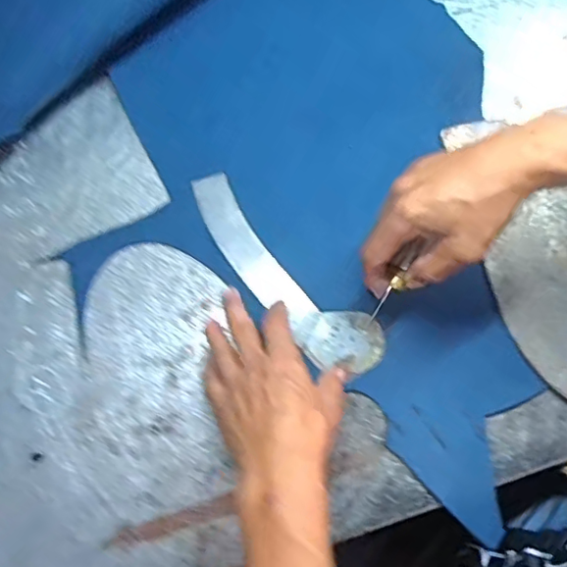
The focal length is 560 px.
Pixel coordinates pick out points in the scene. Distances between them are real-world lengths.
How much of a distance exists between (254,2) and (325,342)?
0.377 meters

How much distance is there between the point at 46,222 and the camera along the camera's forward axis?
0.505 m

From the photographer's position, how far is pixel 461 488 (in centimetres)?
42.7

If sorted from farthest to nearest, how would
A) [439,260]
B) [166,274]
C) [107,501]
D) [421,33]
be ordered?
[421,33] → [166,274] → [107,501] → [439,260]

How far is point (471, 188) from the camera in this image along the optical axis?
35.9cm

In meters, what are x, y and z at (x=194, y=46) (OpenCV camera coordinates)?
(-0.091, -0.242, 0.568)

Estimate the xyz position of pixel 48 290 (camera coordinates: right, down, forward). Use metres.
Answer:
(-0.206, 0.006, 0.488)

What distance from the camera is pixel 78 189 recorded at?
51.3cm

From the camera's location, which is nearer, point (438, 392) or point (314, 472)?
point (314, 472)

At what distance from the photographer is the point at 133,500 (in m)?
0.443

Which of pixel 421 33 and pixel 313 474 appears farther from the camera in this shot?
pixel 421 33

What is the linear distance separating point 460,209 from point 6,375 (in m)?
0.385

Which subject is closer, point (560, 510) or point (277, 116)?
point (560, 510)

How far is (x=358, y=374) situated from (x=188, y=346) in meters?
0.145

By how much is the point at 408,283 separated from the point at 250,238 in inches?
5.81

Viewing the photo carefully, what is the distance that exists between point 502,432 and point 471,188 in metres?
0.205

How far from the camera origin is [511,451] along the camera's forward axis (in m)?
0.439

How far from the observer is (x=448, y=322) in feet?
1.521

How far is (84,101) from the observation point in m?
0.531

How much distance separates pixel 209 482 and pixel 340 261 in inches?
8.63

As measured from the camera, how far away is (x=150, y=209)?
0.508m

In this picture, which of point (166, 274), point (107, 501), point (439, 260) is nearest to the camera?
point (439, 260)

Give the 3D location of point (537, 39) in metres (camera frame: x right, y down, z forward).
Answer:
(0.242, -0.233, 0.530)
